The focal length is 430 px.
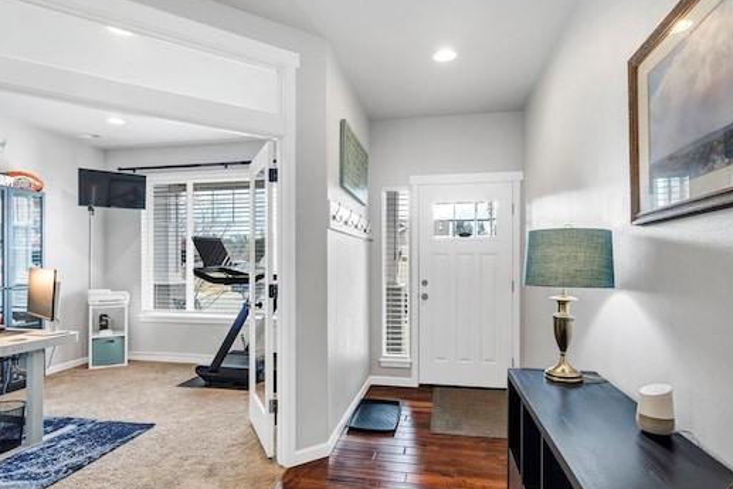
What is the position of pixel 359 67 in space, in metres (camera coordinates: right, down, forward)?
(-0.06, -1.31, 3.27)

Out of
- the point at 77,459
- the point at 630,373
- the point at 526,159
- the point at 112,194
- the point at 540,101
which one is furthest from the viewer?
the point at 112,194

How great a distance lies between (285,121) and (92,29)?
1.02 m

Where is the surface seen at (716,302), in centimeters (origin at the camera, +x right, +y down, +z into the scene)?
(92, 15, 117)

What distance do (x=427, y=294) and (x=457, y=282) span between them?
1.02ft

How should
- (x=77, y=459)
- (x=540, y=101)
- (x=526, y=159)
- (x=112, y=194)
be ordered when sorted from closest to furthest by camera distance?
(x=77, y=459)
(x=540, y=101)
(x=526, y=159)
(x=112, y=194)

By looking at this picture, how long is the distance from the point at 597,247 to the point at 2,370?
4951mm

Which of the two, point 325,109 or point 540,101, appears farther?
point 540,101

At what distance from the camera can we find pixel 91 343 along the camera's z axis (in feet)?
15.7

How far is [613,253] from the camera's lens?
185 centimetres

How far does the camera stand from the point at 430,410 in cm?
361

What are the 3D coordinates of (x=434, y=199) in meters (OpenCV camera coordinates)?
(0.67, -0.44, 4.38)

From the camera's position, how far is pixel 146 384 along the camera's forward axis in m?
4.22

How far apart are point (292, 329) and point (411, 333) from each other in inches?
80.4

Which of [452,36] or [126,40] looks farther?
[452,36]

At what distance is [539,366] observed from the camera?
3.40m

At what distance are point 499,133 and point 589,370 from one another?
2.77 meters

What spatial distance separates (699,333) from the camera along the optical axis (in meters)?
1.25

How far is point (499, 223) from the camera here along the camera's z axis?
426 cm

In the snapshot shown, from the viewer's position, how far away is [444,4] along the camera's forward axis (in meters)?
2.51

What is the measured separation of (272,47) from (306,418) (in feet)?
7.33

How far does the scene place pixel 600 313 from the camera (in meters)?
2.00

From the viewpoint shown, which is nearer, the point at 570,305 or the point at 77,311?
the point at 570,305
